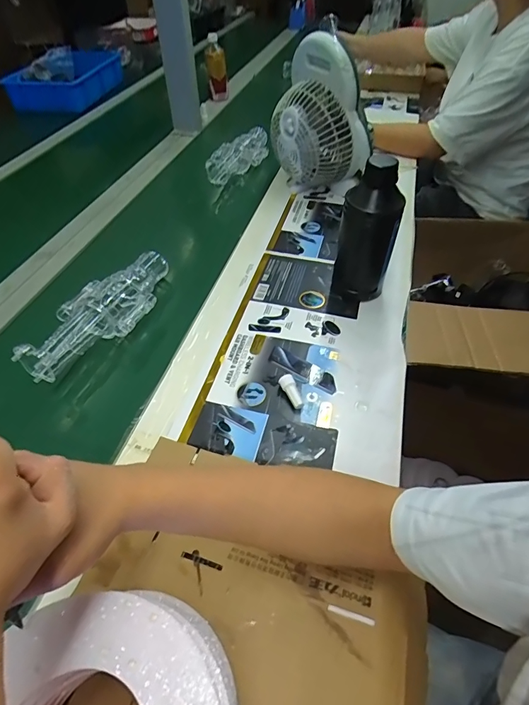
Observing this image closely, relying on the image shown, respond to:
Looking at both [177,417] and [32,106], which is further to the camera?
[32,106]

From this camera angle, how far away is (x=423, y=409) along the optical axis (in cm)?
109.1

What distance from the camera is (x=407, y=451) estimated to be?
1198mm

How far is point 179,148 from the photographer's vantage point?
3.779ft

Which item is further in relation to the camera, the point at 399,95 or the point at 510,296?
the point at 399,95

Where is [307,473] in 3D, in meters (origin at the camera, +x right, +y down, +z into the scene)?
(0.040, 0.113, 0.373)

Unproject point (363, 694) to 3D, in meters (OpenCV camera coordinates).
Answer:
(0.085, 0.296, 0.346)

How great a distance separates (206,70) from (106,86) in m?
0.35

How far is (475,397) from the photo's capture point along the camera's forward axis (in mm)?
1041

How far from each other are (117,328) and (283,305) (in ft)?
0.89

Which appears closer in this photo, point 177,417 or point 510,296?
point 177,417

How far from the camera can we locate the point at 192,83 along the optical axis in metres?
1.12

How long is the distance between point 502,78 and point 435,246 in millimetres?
403

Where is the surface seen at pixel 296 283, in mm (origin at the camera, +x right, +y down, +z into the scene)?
(57, -122, 709)

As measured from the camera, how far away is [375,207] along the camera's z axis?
56.1 centimetres

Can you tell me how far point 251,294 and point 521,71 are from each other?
712 mm

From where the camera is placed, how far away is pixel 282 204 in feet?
2.95

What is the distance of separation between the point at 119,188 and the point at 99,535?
0.97 metres

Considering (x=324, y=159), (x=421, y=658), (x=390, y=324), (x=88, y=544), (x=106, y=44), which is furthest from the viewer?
(x=106, y=44)

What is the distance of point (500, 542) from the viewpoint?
27.4cm

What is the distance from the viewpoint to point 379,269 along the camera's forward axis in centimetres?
67.1

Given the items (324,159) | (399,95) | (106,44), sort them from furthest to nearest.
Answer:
(106,44)
(399,95)
(324,159)

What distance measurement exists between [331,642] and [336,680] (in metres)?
0.03
